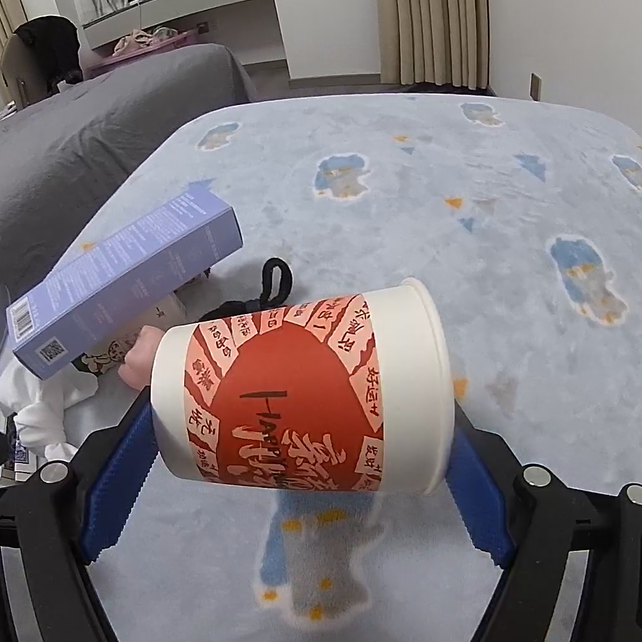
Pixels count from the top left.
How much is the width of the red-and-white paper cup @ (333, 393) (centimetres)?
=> 5.2 cm
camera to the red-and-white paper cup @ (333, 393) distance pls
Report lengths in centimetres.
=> 9.3 cm
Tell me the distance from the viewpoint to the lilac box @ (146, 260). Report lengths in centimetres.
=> 20.2 cm
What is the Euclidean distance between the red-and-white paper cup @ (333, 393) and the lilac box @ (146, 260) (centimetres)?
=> 14.8 cm
